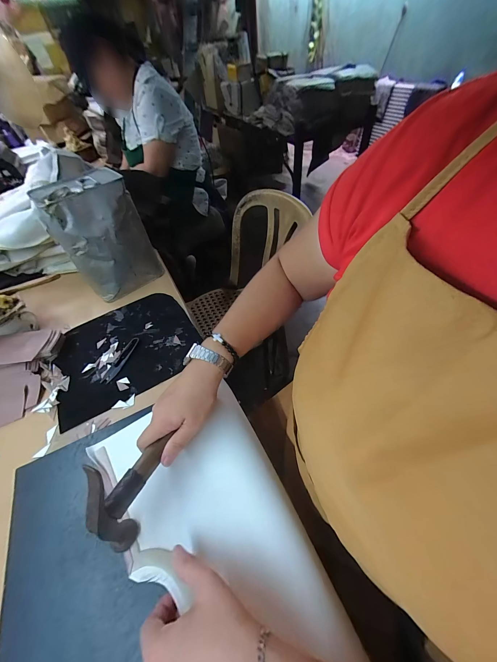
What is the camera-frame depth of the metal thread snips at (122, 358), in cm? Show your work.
Edge pixels: (138, 338), (104, 383)
Physical span across the view ≈ 10.5 cm
Apparent span = √((138 − 104)² + (383 − 338)²) = 56 px
Focal length ≈ 250 px
Distance from the camera = focal length × physical span / apparent span = 250 × 10.5 / 56 = 46.9 cm
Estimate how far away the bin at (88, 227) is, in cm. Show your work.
Edge pixels: (71, 177), (127, 294)
Physical span across the view ≈ 27.9 cm
Apparent span = √((127 − 71)² + (294 − 177)²) = 130 px
Distance from the camera = focal length × physical span / apparent span = 250 × 27.9 / 130 = 53.7 cm
